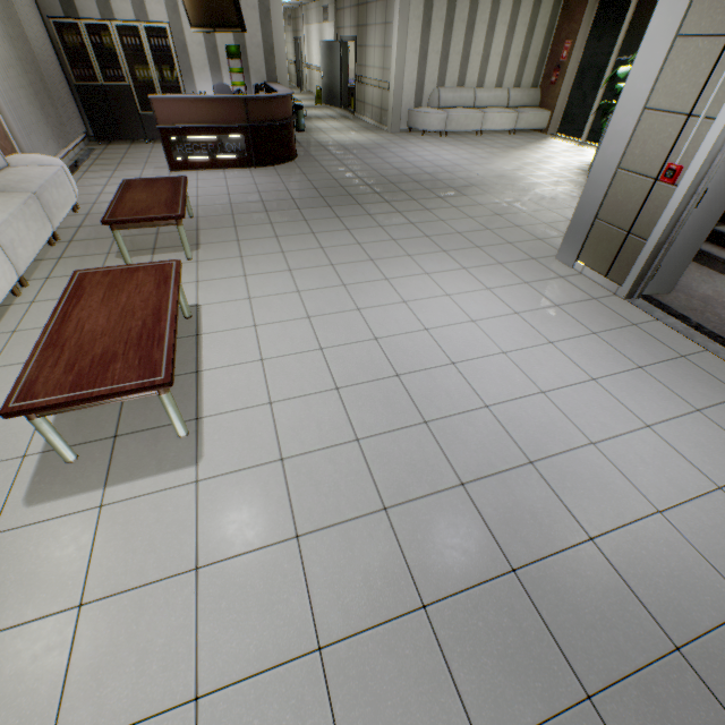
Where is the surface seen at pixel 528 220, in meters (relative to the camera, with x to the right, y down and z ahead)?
(2.58, -2.21, 5.64)

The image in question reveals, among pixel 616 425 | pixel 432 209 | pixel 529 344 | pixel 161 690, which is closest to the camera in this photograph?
pixel 161 690

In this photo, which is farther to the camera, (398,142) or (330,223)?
(398,142)

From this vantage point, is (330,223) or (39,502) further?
(330,223)

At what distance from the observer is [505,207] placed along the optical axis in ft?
19.9

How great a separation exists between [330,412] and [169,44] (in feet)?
33.1

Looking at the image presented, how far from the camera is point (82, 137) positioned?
26.9 feet

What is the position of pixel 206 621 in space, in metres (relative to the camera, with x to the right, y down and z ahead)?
(-0.70, 1.17, 1.63)

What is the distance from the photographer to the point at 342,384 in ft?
9.17

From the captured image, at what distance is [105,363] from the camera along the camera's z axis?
2113mm

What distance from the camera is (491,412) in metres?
2.62

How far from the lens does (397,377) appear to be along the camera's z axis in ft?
9.42

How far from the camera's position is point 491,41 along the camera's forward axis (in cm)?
1033

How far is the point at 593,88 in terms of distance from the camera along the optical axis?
10125 mm

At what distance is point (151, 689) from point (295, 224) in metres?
5.00

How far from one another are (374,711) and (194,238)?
502 cm

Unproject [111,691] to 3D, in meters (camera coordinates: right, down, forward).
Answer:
(-1.00, 1.32, 1.45)

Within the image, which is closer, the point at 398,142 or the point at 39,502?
the point at 39,502

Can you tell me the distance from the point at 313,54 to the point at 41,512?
2151 centimetres

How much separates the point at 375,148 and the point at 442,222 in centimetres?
510

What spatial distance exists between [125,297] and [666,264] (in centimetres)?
502

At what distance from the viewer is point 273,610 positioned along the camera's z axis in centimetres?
167

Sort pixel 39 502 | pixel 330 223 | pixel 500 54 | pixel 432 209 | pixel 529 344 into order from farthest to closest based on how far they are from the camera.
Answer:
pixel 500 54, pixel 432 209, pixel 330 223, pixel 529 344, pixel 39 502
